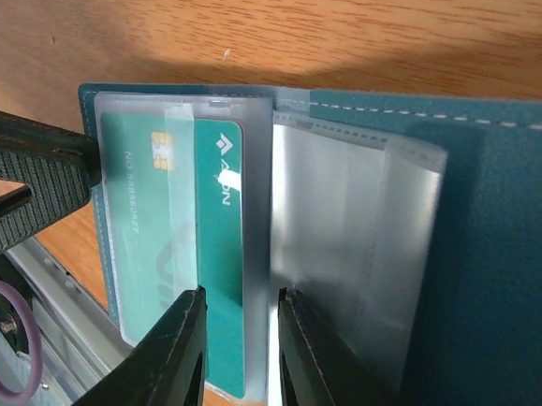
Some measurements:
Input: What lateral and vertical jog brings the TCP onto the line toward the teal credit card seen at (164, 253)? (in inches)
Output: left 1.0, up 0.0
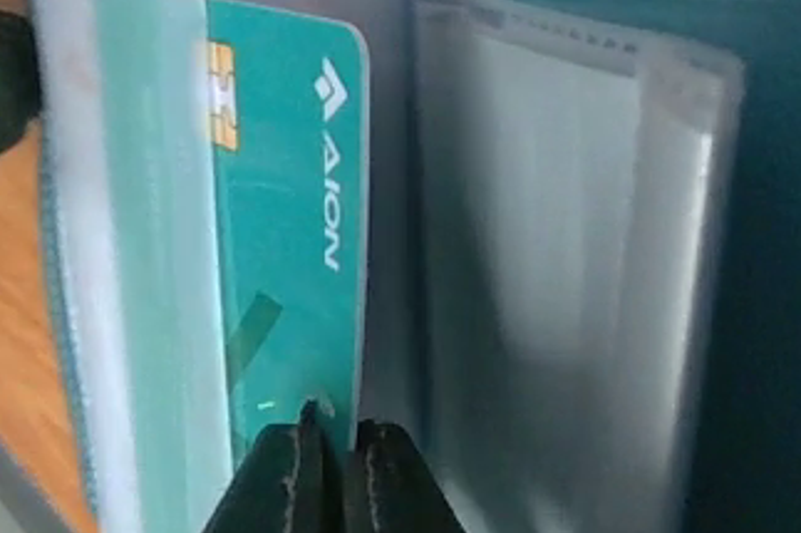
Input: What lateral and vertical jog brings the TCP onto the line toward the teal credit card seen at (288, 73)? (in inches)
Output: left 0.2, up 1.4
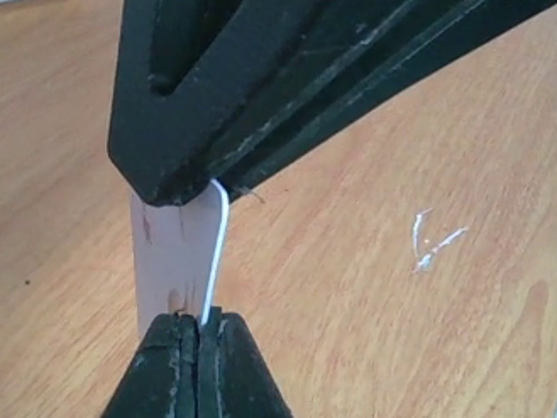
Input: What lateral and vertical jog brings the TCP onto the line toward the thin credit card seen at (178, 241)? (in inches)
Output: left 0.1, up 0.4
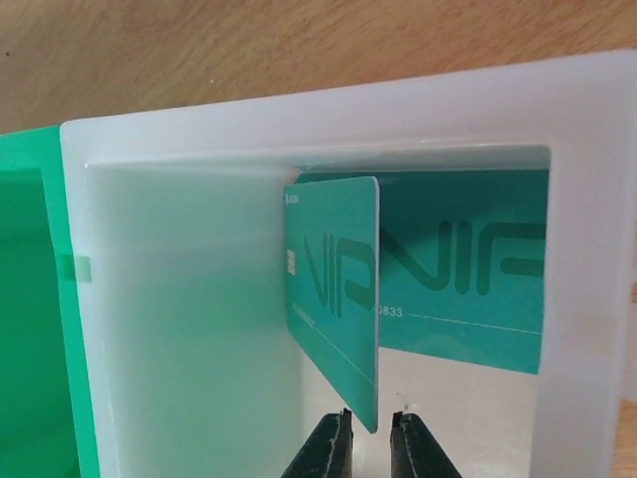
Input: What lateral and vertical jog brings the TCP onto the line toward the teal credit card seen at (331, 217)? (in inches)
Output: left 0.4, up 1.4
